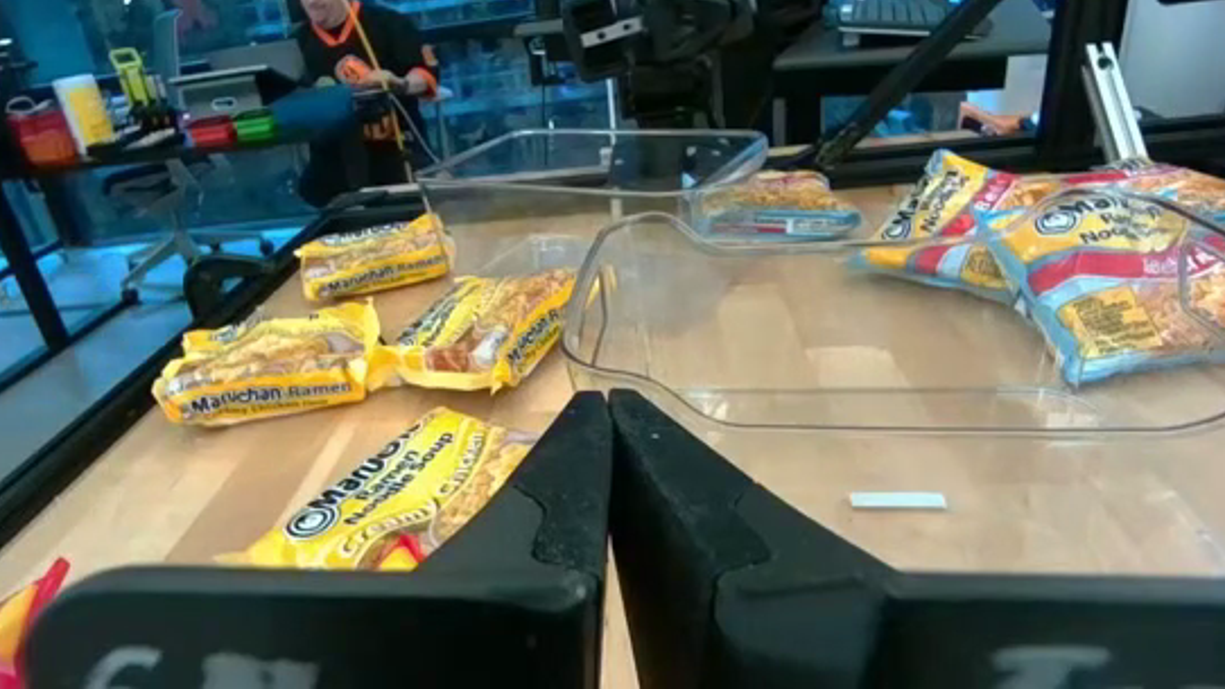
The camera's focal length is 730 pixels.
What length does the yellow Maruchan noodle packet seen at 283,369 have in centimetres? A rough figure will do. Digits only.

14

